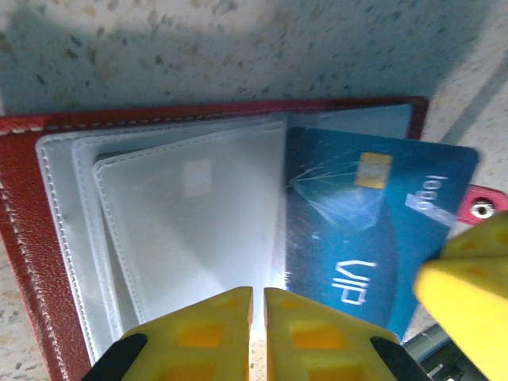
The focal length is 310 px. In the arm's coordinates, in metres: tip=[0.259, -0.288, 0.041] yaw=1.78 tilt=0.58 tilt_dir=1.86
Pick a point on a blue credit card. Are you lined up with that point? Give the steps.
Blue credit card: pixel (357, 230)
Where the gripper would land: (221, 260)
Error right in the image ≈ 0.040 m
Error up in the image ≈ 0.013 m
Image right, in the arm's axes = (cos(yaw), sin(yaw)) = (cos(1.78), sin(1.78)) = (-0.208, 0.978)
Image up, in the arm's axes = (-sin(yaw), cos(yaw)) = (-0.978, -0.208)
Move = error right × image right + error up × image up = 0.040 × (-0.208, 0.978) + 0.013 × (-0.978, -0.208) = (-0.021, 0.036) m
New position = tip + move = (0.259, -0.288) + (-0.021, 0.036) = (0.238, -0.252) m
Distance to move = √((-0.021)² + 0.036²) = 0.042 m
Lined up (within 0.02 m)? 0.042 ≥ 0.02, so no
